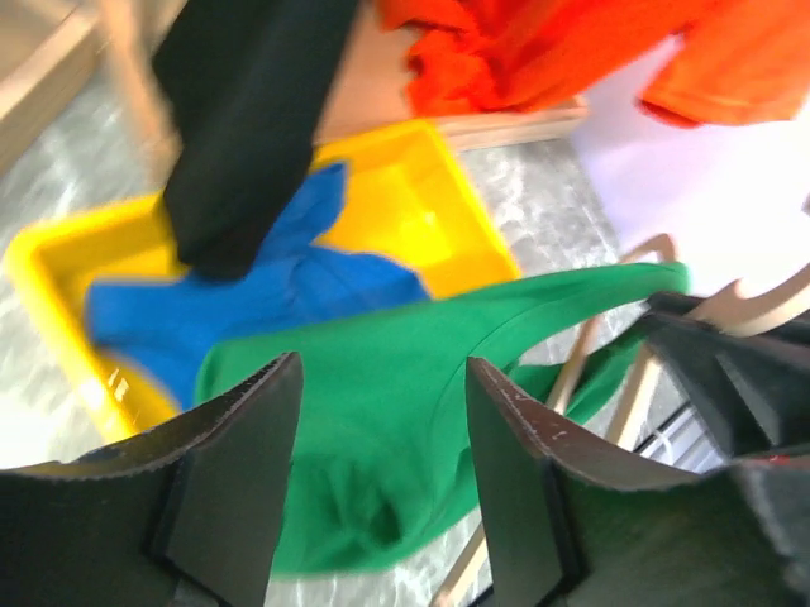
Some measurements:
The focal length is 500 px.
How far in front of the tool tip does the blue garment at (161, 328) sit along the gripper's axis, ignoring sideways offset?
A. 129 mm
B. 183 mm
A. 129 mm
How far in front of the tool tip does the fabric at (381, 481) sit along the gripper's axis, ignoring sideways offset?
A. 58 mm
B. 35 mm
B. 35 mm
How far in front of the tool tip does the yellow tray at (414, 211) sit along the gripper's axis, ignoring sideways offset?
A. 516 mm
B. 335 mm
B. 335 mm
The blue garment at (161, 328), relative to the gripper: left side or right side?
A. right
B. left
B. left
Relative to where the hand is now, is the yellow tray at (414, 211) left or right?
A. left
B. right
B. right
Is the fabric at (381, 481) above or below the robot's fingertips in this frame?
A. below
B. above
A. below
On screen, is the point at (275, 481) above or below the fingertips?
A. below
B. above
A. below
